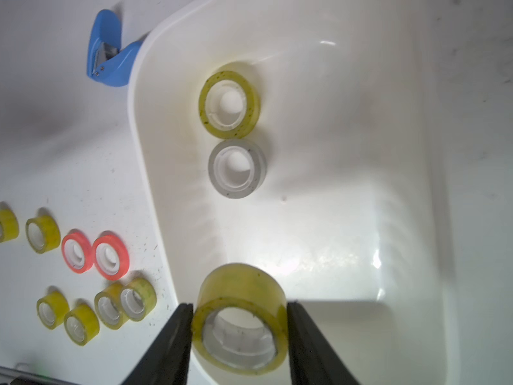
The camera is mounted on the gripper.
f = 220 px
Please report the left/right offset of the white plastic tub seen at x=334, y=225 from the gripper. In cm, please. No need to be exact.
right 8 centimeters
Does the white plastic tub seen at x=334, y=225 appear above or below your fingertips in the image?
above
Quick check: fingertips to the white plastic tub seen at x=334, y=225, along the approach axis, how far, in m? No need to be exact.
0.08 meters
